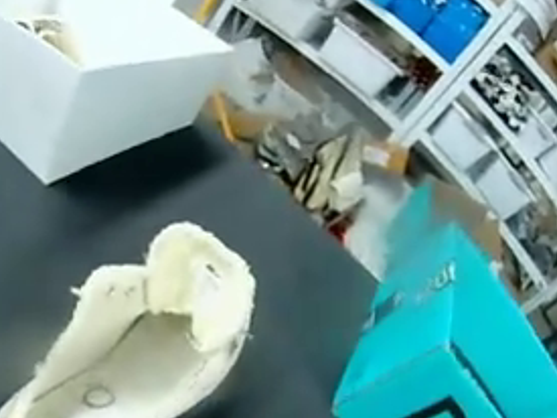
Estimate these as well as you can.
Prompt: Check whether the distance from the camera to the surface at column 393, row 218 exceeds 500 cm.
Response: no

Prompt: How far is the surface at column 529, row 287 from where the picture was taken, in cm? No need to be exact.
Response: 230 cm

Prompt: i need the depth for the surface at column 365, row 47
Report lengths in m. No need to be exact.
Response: 2.02 m

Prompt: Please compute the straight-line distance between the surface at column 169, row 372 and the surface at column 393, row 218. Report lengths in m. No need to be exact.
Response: 1.79 m

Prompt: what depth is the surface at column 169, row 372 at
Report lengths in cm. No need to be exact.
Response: 32 cm

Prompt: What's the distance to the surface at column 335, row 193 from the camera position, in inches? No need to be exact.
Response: 75 in

